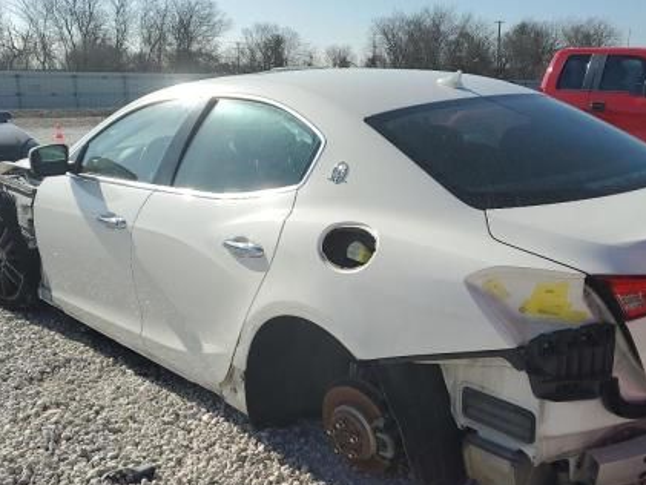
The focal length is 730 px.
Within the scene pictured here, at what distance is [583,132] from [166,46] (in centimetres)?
7346

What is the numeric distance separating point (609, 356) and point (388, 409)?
2.69 ft

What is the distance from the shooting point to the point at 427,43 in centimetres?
6733

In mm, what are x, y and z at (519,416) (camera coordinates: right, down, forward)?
(590, 524, 2153)

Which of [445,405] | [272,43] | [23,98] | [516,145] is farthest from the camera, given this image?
[272,43]

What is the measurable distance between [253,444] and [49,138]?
19.1 meters

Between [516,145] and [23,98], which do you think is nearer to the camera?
[516,145]

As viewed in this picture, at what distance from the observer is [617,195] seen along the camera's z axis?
2.55 m

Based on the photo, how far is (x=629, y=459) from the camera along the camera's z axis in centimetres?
210

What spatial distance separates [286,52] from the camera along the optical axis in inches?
2319

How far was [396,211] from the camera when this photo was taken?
8.19 feet

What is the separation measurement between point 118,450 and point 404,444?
1464mm

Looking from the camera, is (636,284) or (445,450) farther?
(445,450)

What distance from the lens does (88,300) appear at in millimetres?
4076

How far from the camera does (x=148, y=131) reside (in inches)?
152

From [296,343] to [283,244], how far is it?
19.4 inches

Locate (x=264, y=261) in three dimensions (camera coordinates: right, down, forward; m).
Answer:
(-0.22, 0.07, 2.84)

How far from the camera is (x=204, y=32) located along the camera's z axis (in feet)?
240

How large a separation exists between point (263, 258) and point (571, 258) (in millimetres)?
1227

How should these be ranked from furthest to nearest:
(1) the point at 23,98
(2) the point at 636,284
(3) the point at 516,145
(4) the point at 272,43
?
(4) the point at 272,43 → (1) the point at 23,98 → (3) the point at 516,145 → (2) the point at 636,284

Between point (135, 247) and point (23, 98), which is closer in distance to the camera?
point (135, 247)

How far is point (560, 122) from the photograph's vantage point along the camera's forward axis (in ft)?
10.3

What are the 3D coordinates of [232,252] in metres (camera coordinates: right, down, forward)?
(-0.36, 0.04, 2.99)
